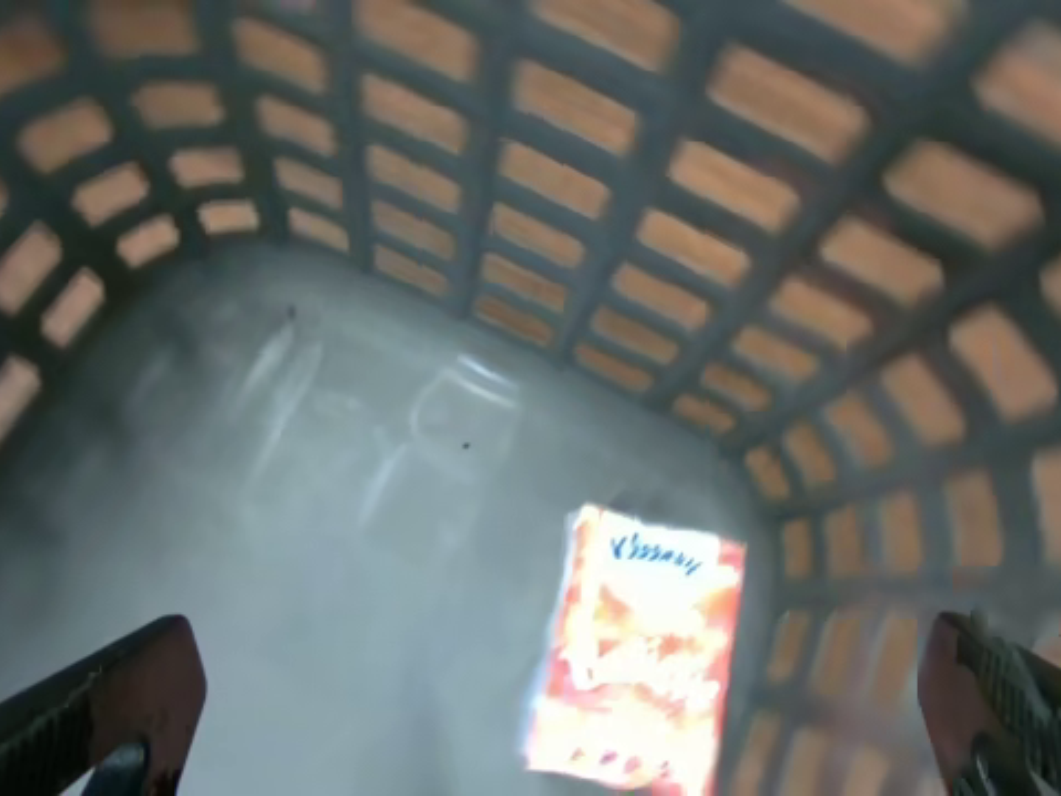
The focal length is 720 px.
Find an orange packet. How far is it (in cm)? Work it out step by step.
Location: (644, 653)
Edge pixels: (550, 634), (730, 672)
Span in pixels = √((730 − 550)² + (672 − 634)²) = 184 px
Actual span ≈ 5.1 cm
Distance from the camera = focal length × actual span / span in pixels = 720 × 5.1 / 184 = 20.0 cm
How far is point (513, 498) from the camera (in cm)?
23.4
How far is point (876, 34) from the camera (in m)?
0.108
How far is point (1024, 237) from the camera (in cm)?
12.4
